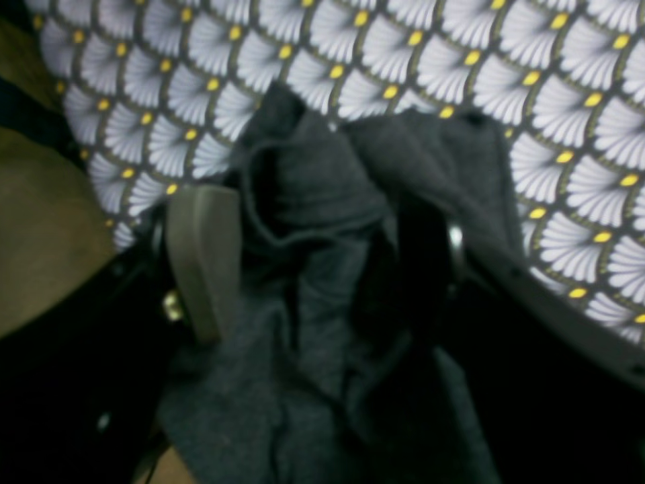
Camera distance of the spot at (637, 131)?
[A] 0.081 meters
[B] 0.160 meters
[B]
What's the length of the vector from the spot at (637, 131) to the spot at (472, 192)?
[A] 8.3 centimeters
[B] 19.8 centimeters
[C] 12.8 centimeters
[A]
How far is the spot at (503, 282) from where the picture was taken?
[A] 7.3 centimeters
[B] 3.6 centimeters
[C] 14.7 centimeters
[A]
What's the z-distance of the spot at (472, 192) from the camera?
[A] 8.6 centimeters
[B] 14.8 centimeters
[B]
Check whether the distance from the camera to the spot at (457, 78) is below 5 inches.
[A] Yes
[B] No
[B]
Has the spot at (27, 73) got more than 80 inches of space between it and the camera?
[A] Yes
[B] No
[B]
